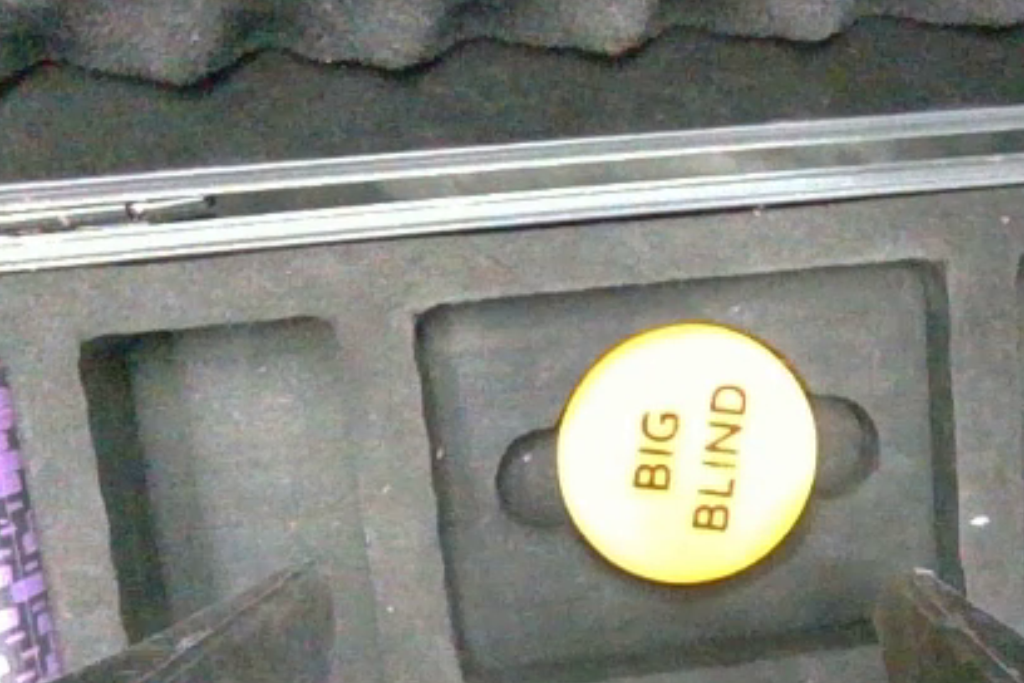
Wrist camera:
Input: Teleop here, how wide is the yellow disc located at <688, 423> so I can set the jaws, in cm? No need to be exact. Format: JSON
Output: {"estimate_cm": 5}
